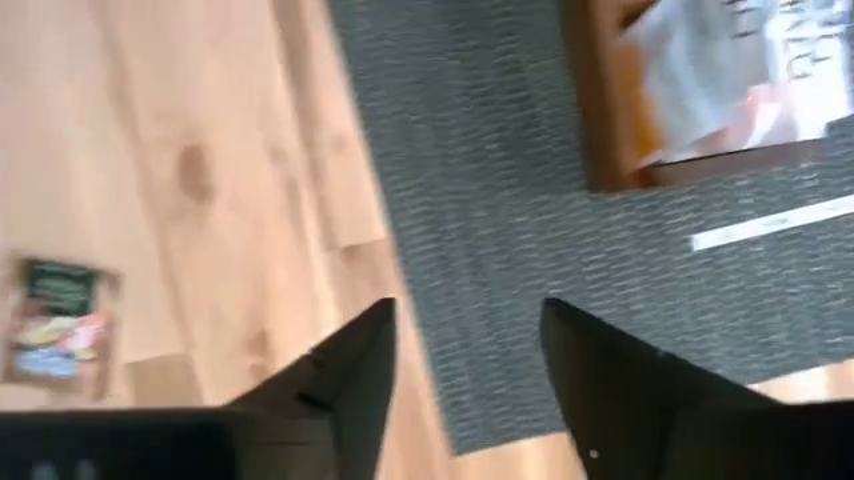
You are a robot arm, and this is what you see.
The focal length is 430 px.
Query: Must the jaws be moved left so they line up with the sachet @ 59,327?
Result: yes
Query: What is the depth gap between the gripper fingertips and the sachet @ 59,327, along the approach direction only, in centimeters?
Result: roughly 11.7 cm
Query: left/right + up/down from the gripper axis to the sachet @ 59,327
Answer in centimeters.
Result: 22.6 cm left, then 7.8 cm down
